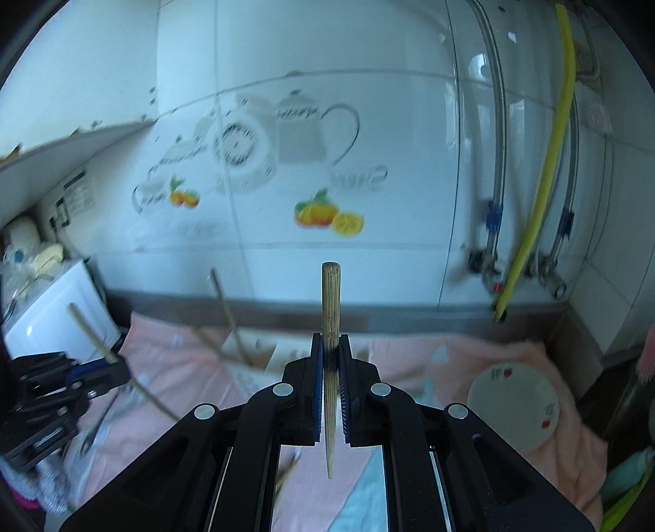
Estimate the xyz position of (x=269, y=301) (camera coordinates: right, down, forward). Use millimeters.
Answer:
(-104, 42, 449)

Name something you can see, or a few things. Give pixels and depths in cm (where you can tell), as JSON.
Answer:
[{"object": "yellow hose", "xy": [544, 172]}, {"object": "white plate", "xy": [511, 404], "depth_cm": 30.6}, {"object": "white appliance", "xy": [53, 327]}]

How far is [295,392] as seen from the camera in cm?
7.2

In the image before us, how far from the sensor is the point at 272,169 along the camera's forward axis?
32.2 cm

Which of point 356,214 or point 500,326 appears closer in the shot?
point 356,214

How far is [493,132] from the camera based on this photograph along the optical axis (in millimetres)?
243

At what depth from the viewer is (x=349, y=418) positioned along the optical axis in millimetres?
67

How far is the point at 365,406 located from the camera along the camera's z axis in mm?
72

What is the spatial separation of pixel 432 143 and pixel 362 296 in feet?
0.862

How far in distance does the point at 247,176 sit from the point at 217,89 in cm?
14.9

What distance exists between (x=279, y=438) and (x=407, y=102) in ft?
1.139

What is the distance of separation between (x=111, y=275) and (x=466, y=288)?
82.5 centimetres

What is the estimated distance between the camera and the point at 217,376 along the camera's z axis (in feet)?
1.420

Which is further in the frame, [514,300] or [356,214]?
[514,300]

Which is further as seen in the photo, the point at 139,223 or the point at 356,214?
the point at 139,223

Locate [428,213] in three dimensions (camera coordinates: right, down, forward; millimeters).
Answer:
(142, -92, 325)

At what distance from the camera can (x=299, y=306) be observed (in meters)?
0.433

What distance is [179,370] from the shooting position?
43.5cm
